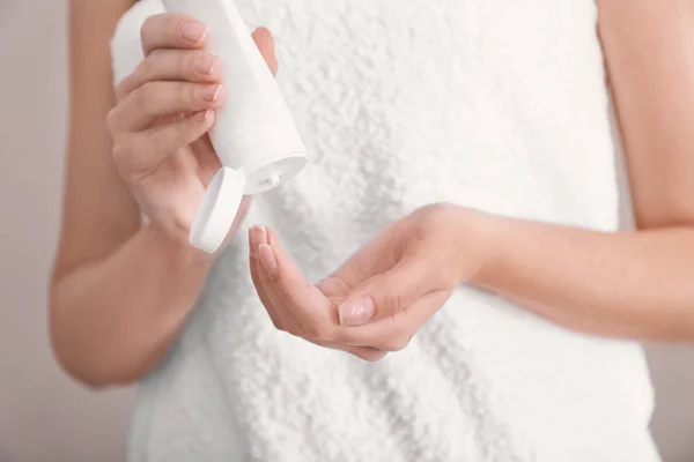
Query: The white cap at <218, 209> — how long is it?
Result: 38 millimeters.
